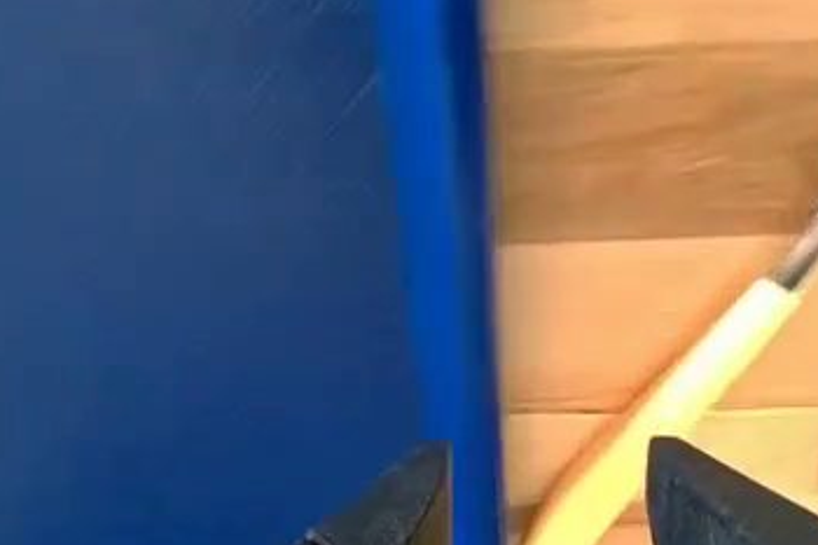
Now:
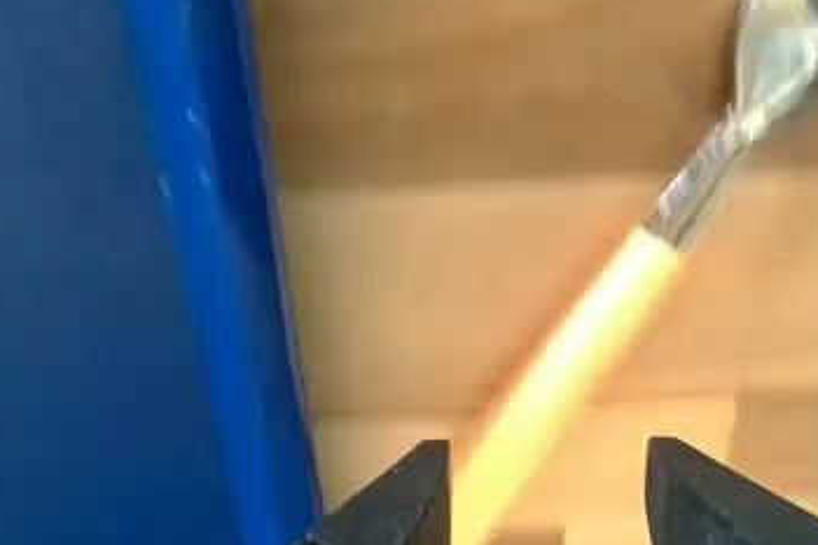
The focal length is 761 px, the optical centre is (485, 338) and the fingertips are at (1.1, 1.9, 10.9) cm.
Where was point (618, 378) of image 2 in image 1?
[733, 391]
